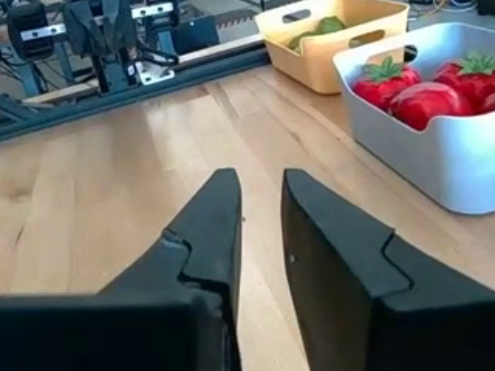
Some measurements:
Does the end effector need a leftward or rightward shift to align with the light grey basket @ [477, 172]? Right
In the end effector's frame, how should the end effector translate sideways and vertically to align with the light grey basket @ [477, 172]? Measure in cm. 16.4 cm right; 9.5 cm down
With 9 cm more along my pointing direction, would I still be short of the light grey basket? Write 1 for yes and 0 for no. 1
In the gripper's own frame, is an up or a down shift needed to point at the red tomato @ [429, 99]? Down
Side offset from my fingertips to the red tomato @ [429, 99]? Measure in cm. 15.5 cm right
